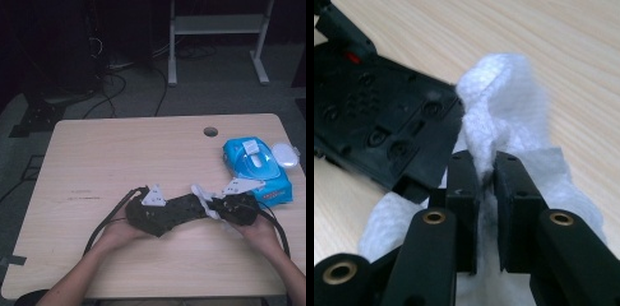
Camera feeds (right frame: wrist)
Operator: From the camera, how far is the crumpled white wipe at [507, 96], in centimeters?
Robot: 12.7 cm.
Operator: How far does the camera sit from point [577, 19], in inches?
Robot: 10.0 in.
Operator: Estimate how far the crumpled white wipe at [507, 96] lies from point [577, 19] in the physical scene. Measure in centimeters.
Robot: 18.0 cm.
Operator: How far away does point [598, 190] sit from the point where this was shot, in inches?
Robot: 6.2 in.
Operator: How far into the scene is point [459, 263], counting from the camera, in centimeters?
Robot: 7.5 cm.
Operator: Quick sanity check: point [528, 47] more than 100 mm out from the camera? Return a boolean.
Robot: True
